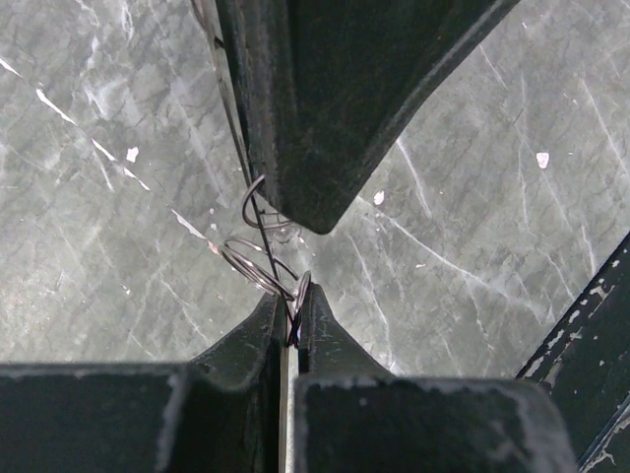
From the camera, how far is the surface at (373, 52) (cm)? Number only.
6.2

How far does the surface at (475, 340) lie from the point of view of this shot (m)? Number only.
0.252

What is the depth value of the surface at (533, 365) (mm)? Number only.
255

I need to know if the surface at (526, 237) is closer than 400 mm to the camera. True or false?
true

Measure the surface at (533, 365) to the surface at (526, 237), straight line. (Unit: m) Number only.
0.077

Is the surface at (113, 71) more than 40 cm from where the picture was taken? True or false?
false

